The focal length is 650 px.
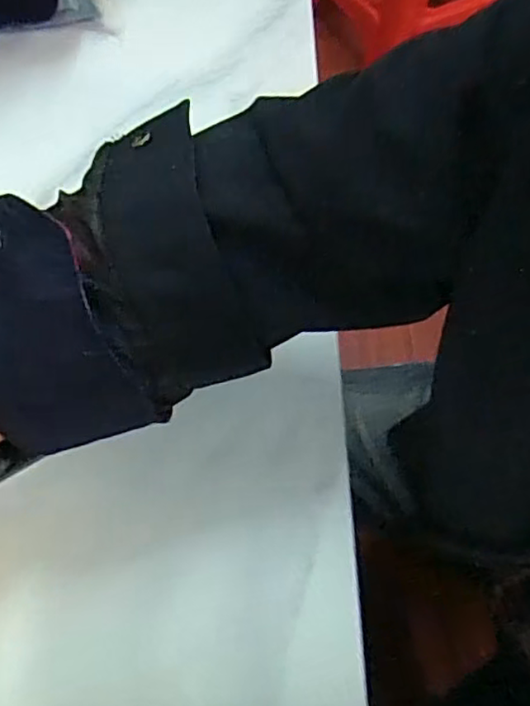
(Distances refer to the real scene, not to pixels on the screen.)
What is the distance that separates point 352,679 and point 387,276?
8.27 inches

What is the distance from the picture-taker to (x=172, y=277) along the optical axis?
27.8cm

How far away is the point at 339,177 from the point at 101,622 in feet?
0.867

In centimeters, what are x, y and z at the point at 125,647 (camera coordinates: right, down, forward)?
(-7.3, 15.3, 35.9)

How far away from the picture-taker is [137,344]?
0.286m

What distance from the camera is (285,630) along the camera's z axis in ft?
1.194

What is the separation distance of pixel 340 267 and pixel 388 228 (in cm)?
3.1

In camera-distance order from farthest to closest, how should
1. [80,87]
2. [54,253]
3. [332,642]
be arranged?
[80,87] > [332,642] > [54,253]

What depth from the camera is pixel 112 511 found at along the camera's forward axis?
15.17 inches

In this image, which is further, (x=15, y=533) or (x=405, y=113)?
(x=15, y=533)

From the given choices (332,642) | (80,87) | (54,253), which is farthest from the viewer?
(80,87)

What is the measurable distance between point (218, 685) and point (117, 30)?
533 millimetres

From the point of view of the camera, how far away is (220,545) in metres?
0.381

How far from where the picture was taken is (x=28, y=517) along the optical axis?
379 mm

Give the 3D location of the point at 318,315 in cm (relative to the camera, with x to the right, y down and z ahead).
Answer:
(2.5, -1.9, 30.5)

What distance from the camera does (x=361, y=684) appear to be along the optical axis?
1.158 ft

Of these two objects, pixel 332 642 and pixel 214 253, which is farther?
pixel 332 642

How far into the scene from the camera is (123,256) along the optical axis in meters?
0.267

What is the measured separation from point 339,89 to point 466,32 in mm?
59

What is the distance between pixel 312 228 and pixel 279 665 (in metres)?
0.230

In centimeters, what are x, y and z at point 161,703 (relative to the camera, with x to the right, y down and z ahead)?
(-5.2, 17.6, 34.8)

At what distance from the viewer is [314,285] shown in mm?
300

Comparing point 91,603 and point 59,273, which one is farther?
point 91,603
